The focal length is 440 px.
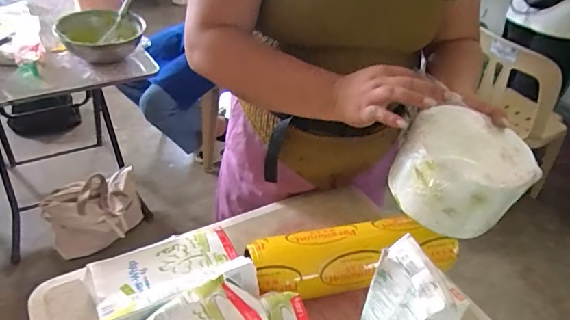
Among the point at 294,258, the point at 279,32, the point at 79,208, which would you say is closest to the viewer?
the point at 294,258

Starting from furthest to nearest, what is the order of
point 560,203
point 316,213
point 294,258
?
point 560,203 > point 316,213 > point 294,258

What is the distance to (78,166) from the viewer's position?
5.889ft

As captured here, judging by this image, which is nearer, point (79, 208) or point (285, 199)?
point (285, 199)

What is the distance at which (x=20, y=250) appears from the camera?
1487 mm

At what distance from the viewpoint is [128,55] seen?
125.9 cm

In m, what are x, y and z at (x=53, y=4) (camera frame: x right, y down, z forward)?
(-0.765, -0.516, 1.469)

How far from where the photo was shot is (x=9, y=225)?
1.561 meters

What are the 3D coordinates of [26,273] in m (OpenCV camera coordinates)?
(-0.826, 0.364, 1.417)

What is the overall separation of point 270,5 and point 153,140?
147.8 centimetres

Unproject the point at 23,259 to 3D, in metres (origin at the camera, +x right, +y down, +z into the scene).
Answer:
(-0.853, 0.325, 1.448)

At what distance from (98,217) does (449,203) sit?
1260mm

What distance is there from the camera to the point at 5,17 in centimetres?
124.8

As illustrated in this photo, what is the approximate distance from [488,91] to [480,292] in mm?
716

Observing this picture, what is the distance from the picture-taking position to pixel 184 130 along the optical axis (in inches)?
74.21

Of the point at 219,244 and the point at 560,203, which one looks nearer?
the point at 219,244

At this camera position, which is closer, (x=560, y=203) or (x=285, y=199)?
(x=285, y=199)

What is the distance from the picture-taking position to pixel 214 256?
0.650 m

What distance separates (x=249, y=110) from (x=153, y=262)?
312 mm

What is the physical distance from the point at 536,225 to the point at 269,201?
53.34 inches

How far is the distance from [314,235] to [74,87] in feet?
2.648

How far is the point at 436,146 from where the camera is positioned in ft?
1.686

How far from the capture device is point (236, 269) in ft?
1.909
